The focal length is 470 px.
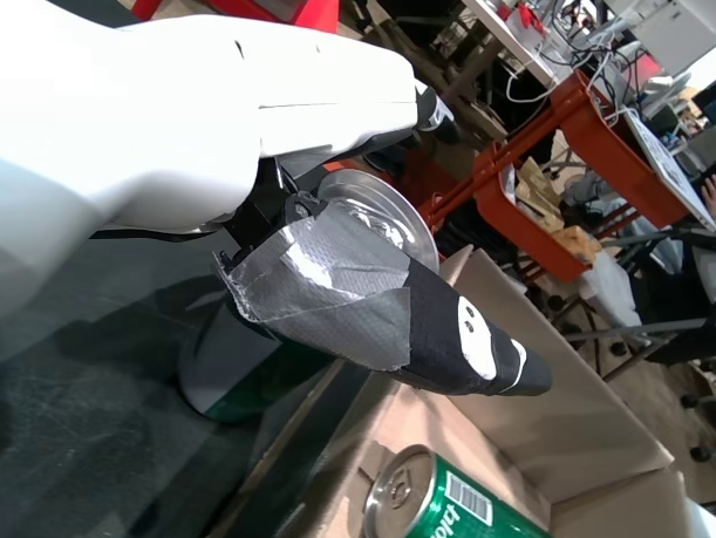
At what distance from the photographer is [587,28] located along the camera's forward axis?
1.512 meters

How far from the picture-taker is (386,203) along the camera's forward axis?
0.543 ft

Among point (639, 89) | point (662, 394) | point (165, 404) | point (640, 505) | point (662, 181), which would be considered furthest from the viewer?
point (662, 394)

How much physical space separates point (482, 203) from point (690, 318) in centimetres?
86.0

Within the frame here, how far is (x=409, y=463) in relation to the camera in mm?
236

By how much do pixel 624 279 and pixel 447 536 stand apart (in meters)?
1.735

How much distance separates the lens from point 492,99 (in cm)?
329.8

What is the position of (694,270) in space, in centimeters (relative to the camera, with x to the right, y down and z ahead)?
(121.4, 0.4, 164.7)

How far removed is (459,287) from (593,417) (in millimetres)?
117

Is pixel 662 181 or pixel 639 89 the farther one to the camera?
pixel 639 89

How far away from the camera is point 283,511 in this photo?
15.0 cm

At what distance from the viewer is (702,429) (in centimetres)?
247.3

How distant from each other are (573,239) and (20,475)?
1355mm

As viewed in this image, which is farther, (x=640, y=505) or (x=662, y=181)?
(x=662, y=181)

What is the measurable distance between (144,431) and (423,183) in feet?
6.741

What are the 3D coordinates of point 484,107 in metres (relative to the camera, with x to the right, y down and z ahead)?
(0.914, -1.170, 3.346)

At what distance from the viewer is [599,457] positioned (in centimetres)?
29.5

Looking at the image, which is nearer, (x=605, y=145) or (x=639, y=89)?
(x=605, y=145)

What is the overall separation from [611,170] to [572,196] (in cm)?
42.5

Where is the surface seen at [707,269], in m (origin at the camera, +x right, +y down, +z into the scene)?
(1.178, 0.000, 1.539)

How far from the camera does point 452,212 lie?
1409mm

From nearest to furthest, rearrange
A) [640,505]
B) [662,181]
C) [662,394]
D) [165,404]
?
[165,404] < [640,505] < [662,181] < [662,394]

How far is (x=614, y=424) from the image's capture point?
0.920ft
